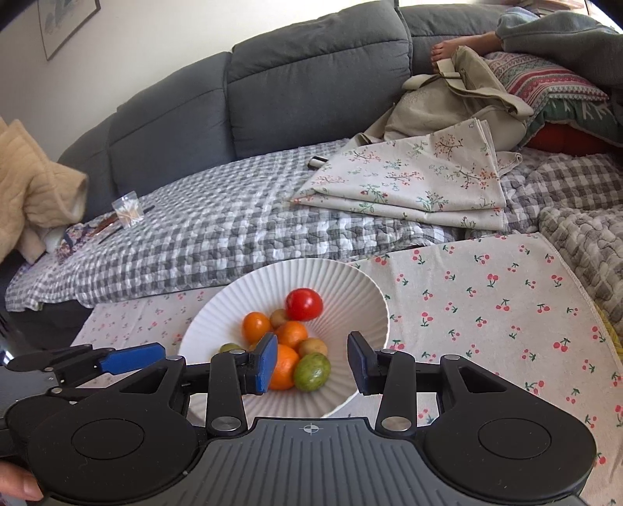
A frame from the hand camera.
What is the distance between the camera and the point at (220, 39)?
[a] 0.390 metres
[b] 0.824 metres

b

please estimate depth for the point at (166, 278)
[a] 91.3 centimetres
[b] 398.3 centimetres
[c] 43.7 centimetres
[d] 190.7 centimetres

c

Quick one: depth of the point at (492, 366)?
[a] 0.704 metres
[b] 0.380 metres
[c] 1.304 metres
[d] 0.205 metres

d

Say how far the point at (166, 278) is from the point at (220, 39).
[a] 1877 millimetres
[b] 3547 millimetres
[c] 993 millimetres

c

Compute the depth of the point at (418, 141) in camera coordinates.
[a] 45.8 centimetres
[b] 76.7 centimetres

a

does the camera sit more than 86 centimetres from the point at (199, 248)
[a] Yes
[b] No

b

